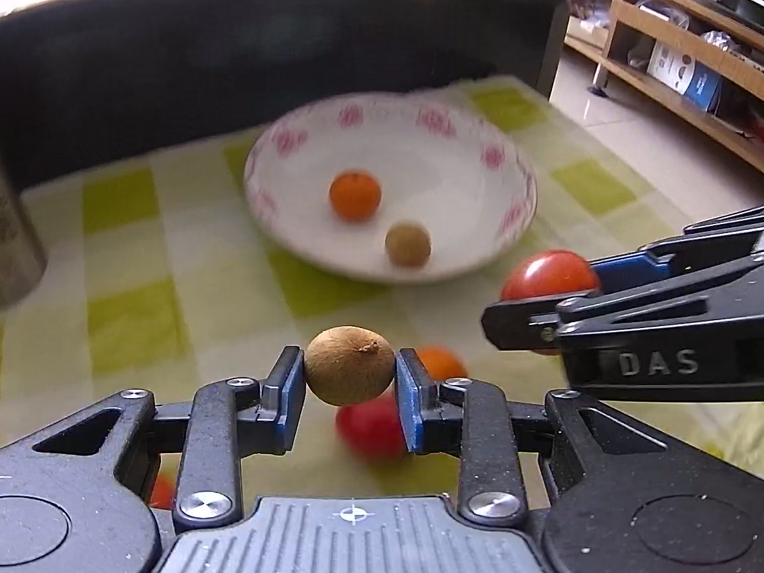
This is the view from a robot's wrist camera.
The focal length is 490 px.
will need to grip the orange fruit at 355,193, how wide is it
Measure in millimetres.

The true width of the orange fruit at 355,193 is 31 mm.

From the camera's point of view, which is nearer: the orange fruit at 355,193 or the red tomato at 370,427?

Between the red tomato at 370,427 and the orange fruit at 355,193, the nearer to the camera turns out to be the red tomato.

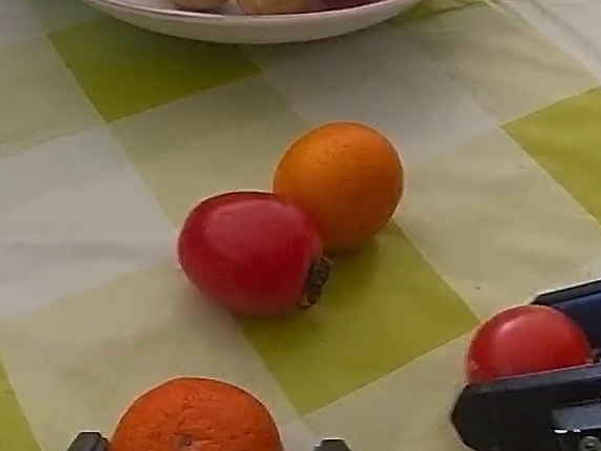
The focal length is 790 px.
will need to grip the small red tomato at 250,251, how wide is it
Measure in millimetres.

The true width of the small red tomato at 250,251 is 34 mm.

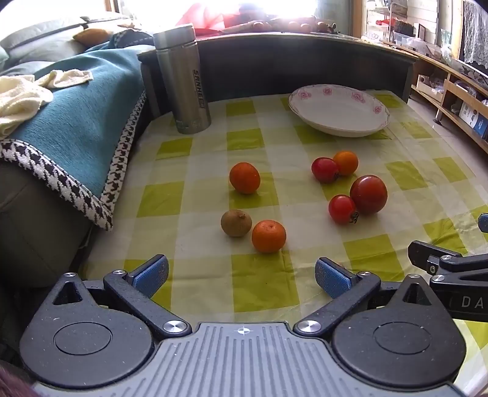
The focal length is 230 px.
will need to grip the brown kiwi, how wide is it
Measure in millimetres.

The true width of the brown kiwi is 30 mm.

